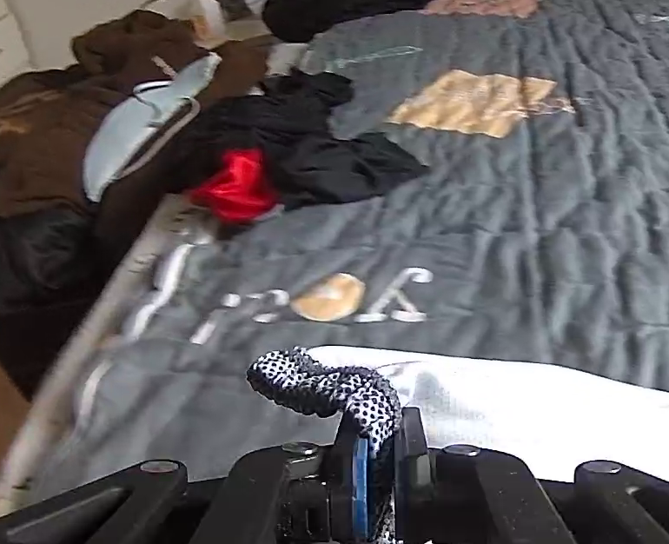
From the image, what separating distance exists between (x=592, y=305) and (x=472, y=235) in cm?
14.8

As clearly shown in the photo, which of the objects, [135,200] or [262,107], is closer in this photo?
[262,107]

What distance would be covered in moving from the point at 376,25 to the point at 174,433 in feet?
3.248

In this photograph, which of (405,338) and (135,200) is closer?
(405,338)

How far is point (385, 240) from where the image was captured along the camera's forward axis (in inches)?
24.26

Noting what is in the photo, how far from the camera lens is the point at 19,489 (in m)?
0.482

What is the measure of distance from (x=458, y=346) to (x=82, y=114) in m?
0.887

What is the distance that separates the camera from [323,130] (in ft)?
2.676

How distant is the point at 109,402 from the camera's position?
0.519 meters

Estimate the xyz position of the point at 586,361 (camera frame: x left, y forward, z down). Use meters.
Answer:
(-0.178, 0.436, 0.064)

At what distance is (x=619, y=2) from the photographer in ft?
3.474

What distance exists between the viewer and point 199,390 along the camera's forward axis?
1.675ft

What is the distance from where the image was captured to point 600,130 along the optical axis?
2.260 ft

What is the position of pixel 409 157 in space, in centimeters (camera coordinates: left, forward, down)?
(-8.6, 73.7, -13.1)

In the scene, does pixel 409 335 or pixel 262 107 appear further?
pixel 262 107

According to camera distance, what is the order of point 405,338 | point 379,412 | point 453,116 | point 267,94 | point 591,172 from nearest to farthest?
point 379,412 → point 405,338 → point 591,172 → point 453,116 → point 267,94

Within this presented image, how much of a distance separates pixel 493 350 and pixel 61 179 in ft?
2.736

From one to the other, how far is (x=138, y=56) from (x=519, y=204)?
0.825 meters

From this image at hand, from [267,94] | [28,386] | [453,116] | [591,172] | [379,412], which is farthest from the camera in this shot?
[28,386]

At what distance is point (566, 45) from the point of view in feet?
3.042

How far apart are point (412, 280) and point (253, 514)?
1.587 ft

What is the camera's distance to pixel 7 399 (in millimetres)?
1356

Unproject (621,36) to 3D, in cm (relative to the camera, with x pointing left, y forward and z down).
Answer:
(-45.7, 92.5, -37.9)
